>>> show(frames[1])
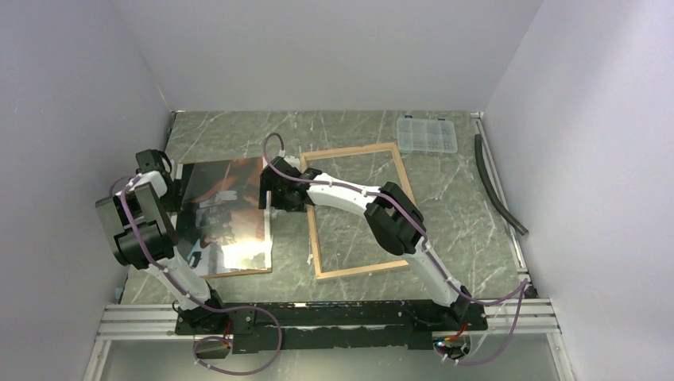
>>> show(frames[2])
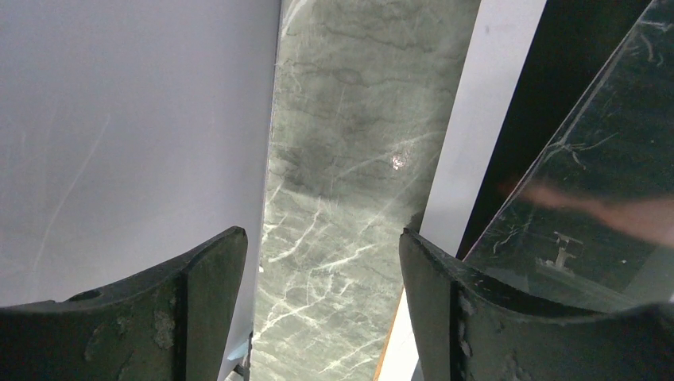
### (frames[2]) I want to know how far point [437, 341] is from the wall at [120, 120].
12.4 cm.

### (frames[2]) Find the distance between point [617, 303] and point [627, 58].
8.4 cm.

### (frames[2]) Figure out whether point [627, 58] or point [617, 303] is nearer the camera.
Point [627, 58].

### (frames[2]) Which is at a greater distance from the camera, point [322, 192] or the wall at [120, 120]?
Point [322, 192].

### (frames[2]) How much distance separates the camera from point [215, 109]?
15.4 cm.

